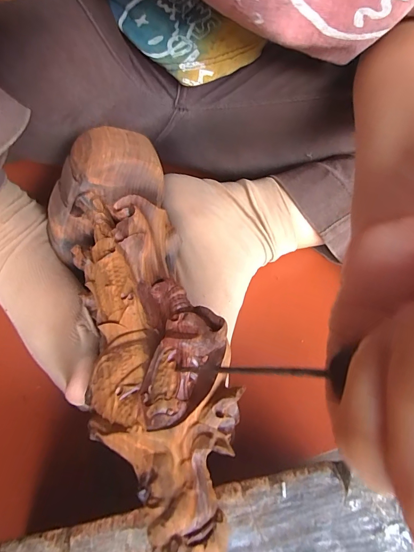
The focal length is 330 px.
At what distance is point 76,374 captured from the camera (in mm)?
183

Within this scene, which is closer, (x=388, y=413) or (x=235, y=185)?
(x=388, y=413)

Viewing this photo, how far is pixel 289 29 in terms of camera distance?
18.5 cm

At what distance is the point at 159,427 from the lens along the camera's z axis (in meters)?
0.14

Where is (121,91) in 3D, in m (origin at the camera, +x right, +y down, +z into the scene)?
(-0.070, -0.153, 0.261)

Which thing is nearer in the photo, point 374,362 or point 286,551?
point 374,362

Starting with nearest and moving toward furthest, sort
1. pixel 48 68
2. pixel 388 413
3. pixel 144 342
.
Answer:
pixel 388 413 < pixel 144 342 < pixel 48 68

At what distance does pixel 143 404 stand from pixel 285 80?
10.92 inches

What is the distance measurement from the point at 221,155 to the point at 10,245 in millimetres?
210

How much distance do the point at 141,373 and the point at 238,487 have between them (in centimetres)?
6.6

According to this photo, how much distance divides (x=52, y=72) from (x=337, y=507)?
0.967 ft

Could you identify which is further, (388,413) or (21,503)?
(21,503)

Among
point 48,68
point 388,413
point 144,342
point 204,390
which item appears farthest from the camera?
point 48,68

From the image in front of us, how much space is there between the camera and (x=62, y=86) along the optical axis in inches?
8.79

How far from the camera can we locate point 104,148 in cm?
22.0

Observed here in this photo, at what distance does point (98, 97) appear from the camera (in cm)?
24.9

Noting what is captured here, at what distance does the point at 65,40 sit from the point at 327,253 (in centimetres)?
26.5

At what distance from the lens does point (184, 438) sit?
144 mm

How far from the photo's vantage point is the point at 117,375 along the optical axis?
0.528 ft

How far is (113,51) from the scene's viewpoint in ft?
0.77

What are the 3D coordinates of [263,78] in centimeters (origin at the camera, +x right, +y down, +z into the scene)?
(5.0, -17.5, 28.1)

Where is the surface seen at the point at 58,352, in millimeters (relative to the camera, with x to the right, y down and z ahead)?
(-91, 46, 205)

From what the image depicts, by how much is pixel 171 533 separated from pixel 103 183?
0.636 feet
